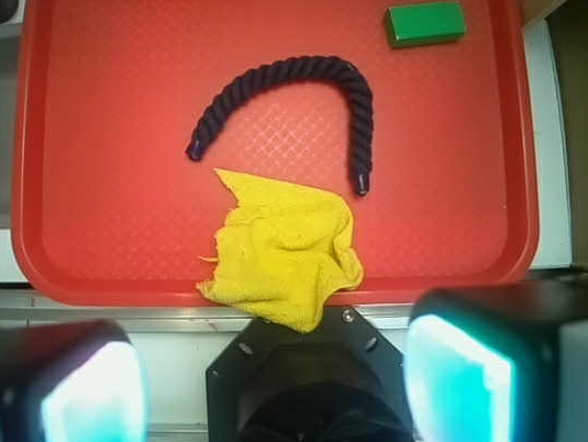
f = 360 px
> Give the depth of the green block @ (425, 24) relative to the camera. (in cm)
The depth is 29.2 cm.
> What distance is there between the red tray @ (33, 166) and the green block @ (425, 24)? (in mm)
Estimated: 342 mm.
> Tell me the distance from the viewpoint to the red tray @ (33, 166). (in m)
0.277 m, roughly.
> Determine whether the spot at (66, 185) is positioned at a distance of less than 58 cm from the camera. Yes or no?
yes
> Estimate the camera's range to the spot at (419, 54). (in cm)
About 30.2 cm from the camera.
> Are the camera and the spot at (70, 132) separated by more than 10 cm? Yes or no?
yes
